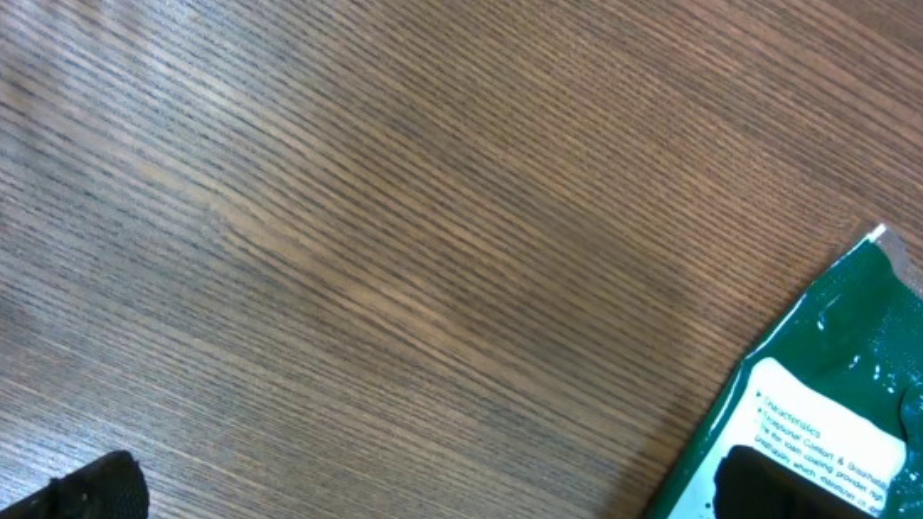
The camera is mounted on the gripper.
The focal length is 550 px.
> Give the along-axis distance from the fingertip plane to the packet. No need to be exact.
7 cm
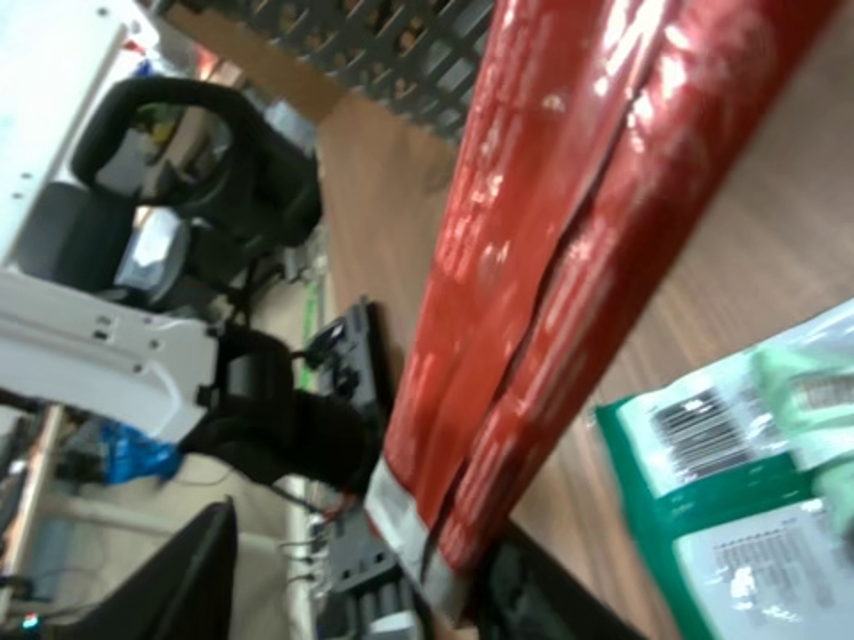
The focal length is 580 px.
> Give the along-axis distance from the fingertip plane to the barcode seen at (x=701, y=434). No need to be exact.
15 cm
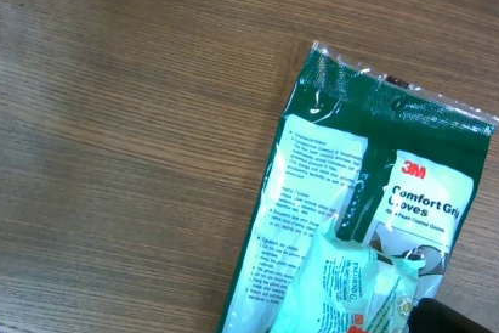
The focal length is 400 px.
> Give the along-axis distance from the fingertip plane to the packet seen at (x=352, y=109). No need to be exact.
17 cm
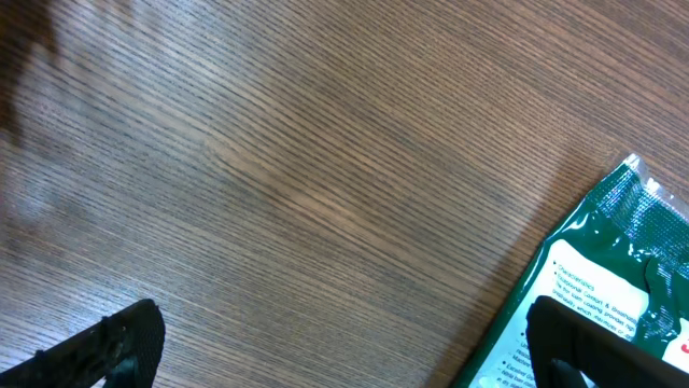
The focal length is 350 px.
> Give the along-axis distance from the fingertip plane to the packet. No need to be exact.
7 cm
